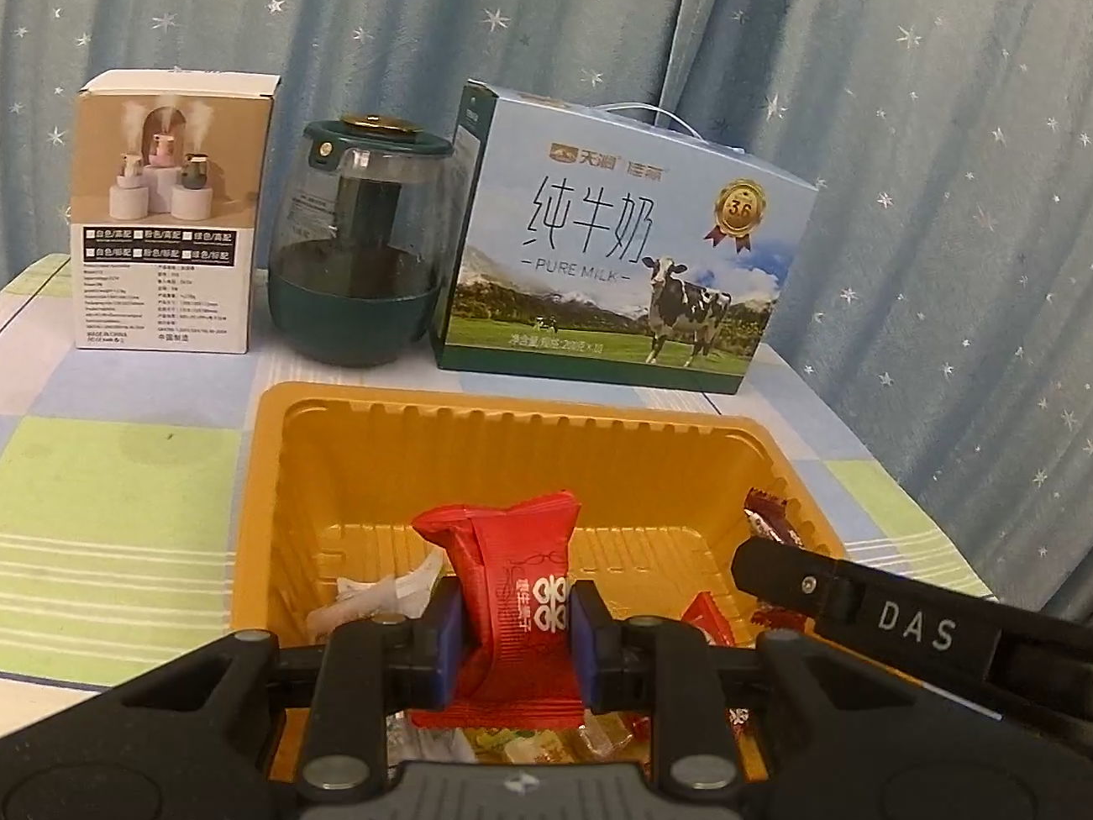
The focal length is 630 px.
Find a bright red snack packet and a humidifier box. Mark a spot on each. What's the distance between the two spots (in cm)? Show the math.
Bright red snack packet: pixel (517, 581), depth: about 14.8 cm
Humidifier box: pixel (168, 220), depth: about 34.4 cm
Gap across the image: about 28.8 cm
Depth gap = 34.4 - 14.8 = 19.6 cm
Total distance = sqrt(gap across the image^2 + depth gap^2) = sqrt(28.8^2 + 19.6^2) = 34.8 cm
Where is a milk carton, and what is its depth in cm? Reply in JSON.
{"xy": [620, 245], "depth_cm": 44.0}
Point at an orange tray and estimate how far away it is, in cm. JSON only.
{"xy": [260, 497], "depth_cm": 22.1}
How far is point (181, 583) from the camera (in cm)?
25.4
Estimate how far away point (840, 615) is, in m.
0.13
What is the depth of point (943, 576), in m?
0.40
